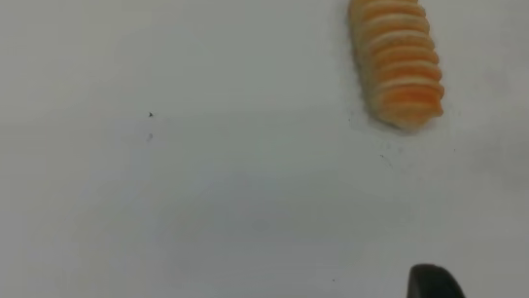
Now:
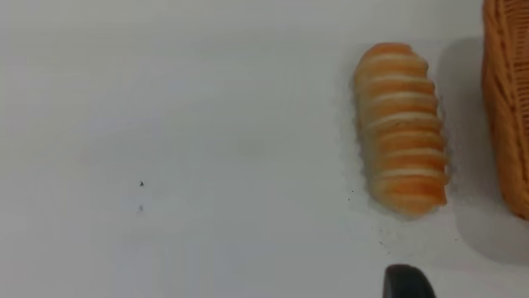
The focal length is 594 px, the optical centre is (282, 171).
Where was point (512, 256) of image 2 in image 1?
[511, 162]
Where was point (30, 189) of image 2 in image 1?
[45, 122]
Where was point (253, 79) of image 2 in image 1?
[252, 20]
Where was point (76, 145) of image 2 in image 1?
[87, 82]
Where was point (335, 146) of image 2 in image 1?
[333, 74]
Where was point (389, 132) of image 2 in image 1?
[383, 49]
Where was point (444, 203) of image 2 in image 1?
[441, 113]
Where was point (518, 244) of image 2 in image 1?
[516, 152]
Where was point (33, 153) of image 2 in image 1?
[47, 91]
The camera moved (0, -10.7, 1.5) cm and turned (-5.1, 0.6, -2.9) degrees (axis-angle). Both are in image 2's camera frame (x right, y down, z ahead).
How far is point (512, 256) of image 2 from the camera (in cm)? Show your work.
Match in image 1: (511, 162)
Lens distortion: small
Corrected for the turn = (511, 162) rotated by (5.1, -0.6, 2.9) degrees = (506, 121)
Parallax in y = 121 - 256 = -135 px
Pixels from centre = 121 - 171 = -50 px
Depth = (focal length * move down - pixels from centre * move ahead) / parallax = (594 * (-10.7) - (-50) * 1.5) / (-135) = (-6355.8 - (-75)) / (-135) = -6280.8 / (-135) = 46.5 cm
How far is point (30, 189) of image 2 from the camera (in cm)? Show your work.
Match in image 1: (45, 122)
Lens distortion: small
Corrected for the turn = (45, 122) rotated by (5.1, -0.6, 2.9) degrees = (39, 56)
Parallax in y = 56 - 189 = -133 px
Pixels from centre = 56 - 171 = -115 px
Depth = (focal length * move down - pixels from centre * move ahead) / parallax = (594 * (-10.7) - (-115) * 1.5) / (-133) = (-6355.8 - (-172.5)) / (-133) = -6183.3 / (-133) = 46.5 cm
